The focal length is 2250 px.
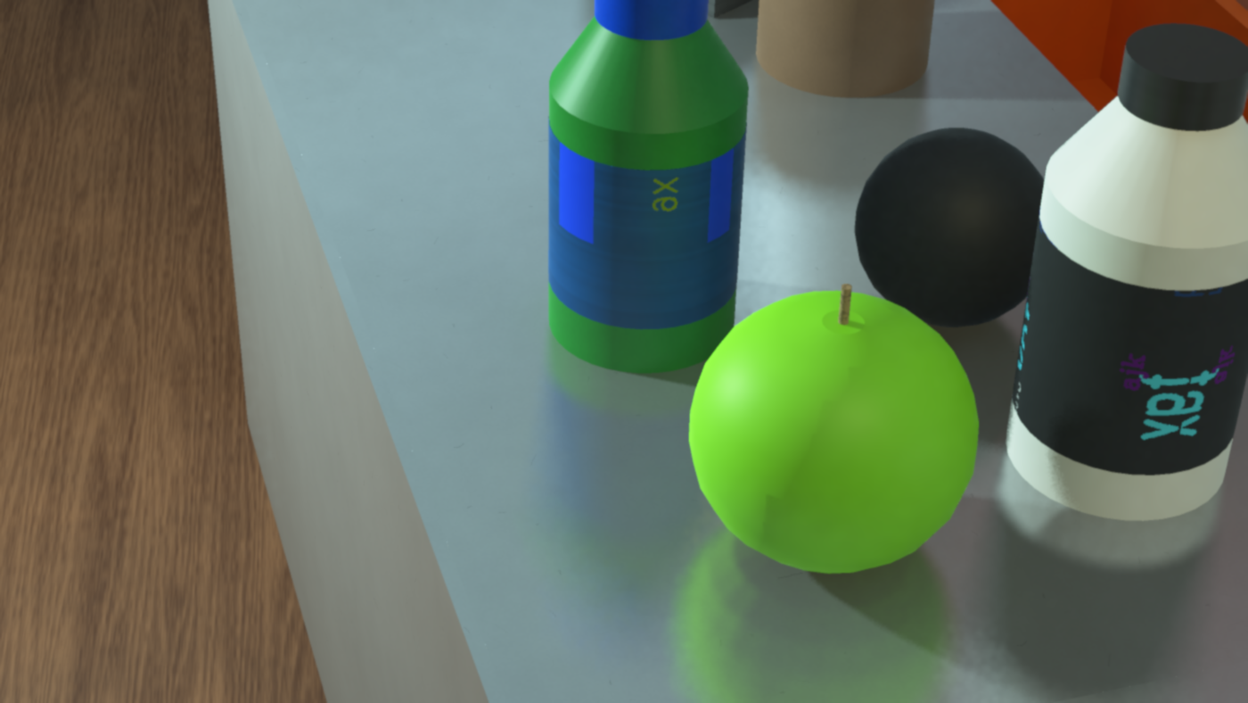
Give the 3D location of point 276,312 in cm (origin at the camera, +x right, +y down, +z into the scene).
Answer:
(-12.8, -1.4, 82.8)

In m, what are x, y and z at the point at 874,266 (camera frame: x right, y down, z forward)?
(0.070, -0.024, 0.630)

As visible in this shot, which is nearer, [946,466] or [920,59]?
[946,466]

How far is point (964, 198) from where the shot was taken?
2.011ft

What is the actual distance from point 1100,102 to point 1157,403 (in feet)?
1.514

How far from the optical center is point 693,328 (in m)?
0.624

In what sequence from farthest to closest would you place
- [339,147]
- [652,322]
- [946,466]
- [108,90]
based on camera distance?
[108,90], [339,147], [652,322], [946,466]

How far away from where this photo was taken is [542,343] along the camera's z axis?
0.639 metres

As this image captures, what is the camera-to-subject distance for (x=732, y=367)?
1.760 ft

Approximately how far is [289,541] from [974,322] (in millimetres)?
377

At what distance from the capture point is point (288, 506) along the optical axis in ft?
2.942

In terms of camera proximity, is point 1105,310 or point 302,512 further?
point 302,512

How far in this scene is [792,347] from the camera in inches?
20.85

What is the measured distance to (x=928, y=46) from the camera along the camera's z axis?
77.2 centimetres

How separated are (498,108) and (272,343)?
0.536ft

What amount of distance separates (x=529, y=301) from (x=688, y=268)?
64 mm

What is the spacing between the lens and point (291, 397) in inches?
32.50
